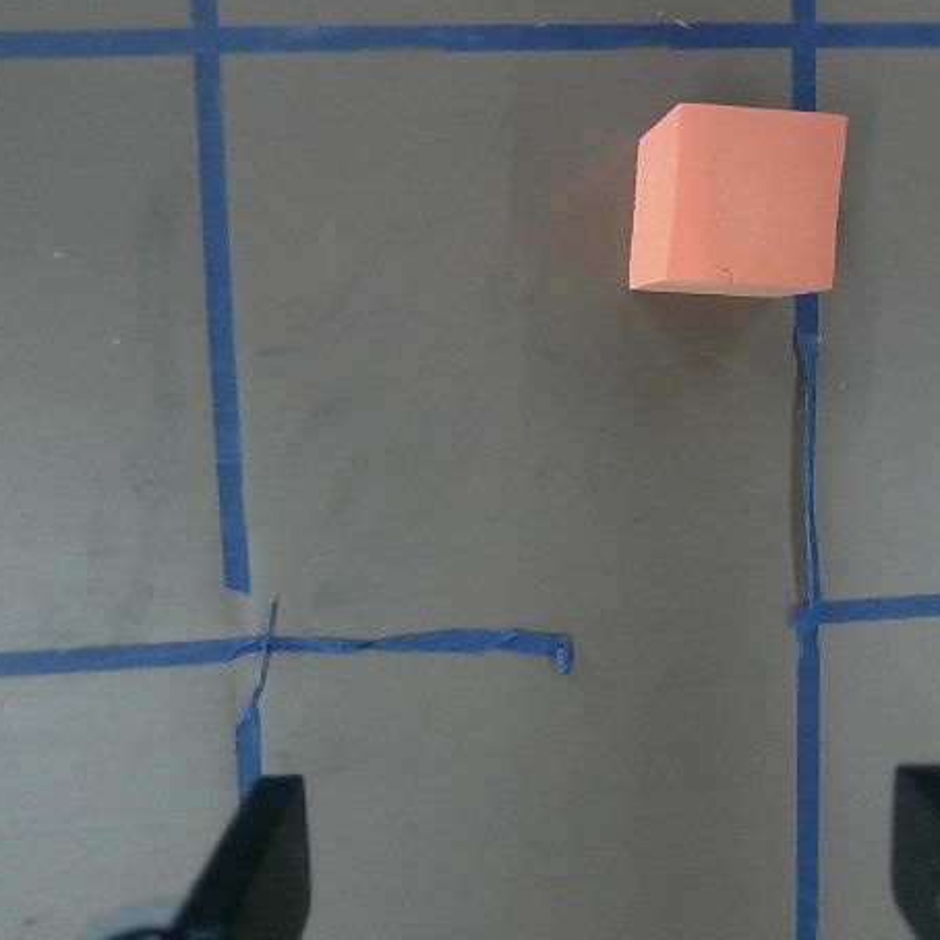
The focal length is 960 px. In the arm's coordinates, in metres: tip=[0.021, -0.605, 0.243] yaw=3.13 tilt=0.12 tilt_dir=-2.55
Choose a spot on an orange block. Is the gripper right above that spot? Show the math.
Orange block: pixel (736, 210)
Spot straight below the gripper: (498, 568)
Offset right in the image ≈ 0.079 m
Offset up in the image ≈ 0.131 m
Image right, in the arm's axes = (cos(yaw), sin(yaw)) = (cos(3.13), sin(3.13)) = (-1.000, 0.012)
Image up, in the arm's axes = (-sin(yaw), cos(yaw)) = (-0.012, -1.000)
Move = offset right × image right + offset up × image up = 0.079 × (-1.000, 0.012) + 0.131 × (-0.012, -1.000) = (-0.081, -0.130) m
New position = tip + move = (0.021, -0.605) + (-0.081, -0.130) = (-0.060, -0.735) m
Distance to move = √((-0.081)² + (-0.130)²) = 0.153 m
Lined up (within 0.02 m)? 0.153 ≥ 0.02, so no
